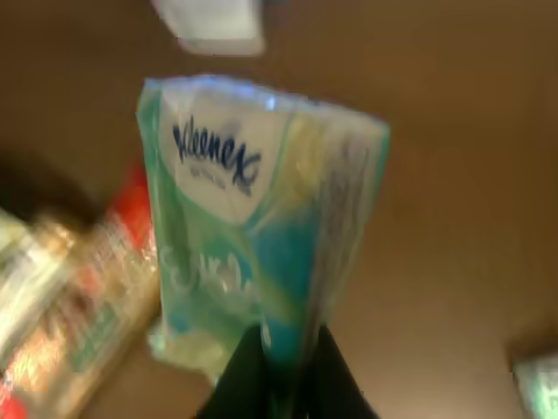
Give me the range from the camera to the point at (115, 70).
Around 416 millimeters.

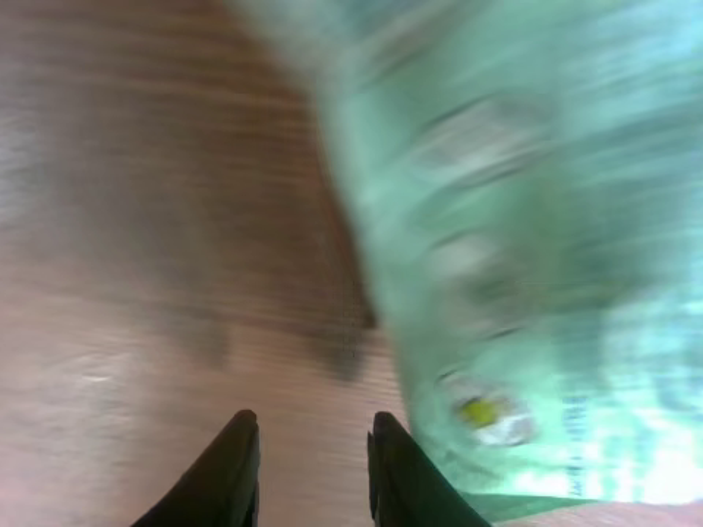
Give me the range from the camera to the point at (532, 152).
Around 72 millimeters.

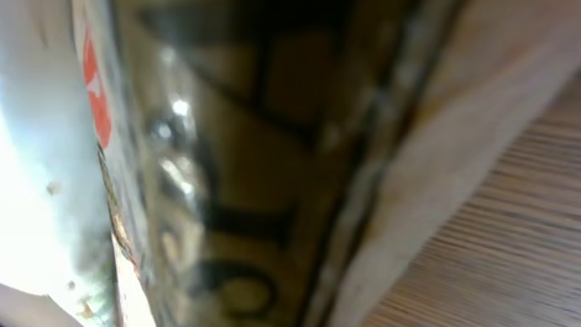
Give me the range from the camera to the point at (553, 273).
Around 85 millimeters.

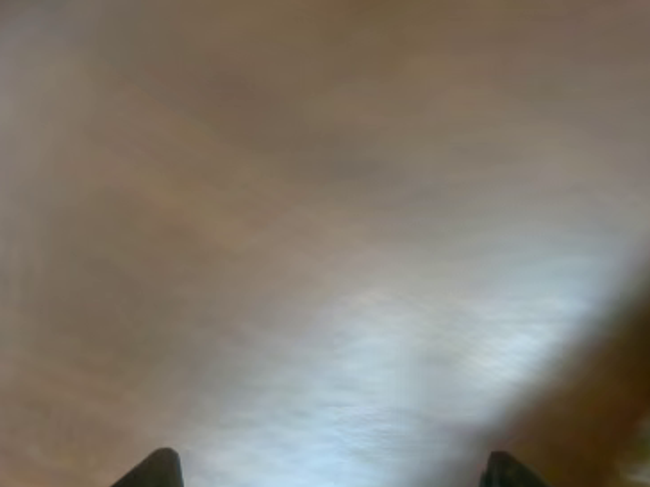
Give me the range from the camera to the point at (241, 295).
Around 151 millimeters.

